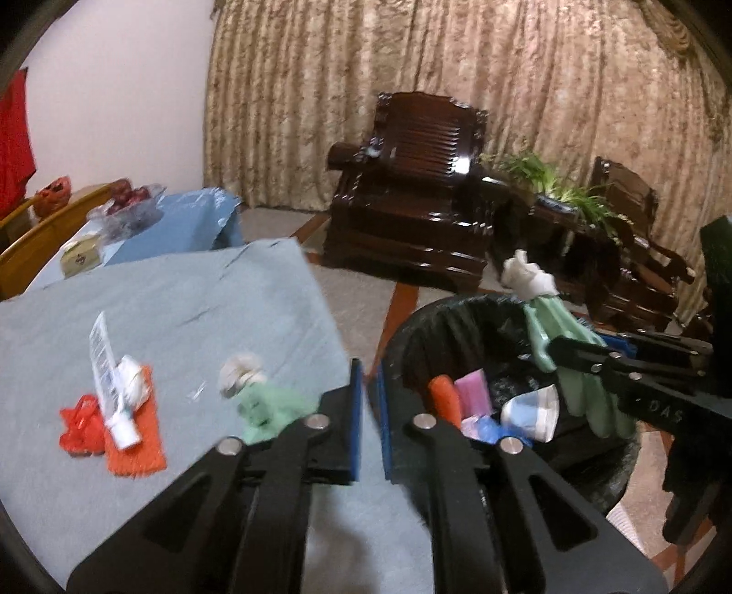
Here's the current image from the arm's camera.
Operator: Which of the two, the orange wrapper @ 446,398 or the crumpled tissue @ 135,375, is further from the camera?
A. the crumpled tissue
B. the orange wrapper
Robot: B
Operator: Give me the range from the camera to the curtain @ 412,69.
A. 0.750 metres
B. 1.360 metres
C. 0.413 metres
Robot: B
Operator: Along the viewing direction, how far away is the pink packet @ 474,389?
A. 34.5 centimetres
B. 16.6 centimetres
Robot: A
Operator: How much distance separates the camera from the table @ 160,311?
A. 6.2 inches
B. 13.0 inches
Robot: B
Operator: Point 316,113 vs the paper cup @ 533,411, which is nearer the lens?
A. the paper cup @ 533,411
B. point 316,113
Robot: A
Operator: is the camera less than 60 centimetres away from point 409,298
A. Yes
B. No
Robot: B
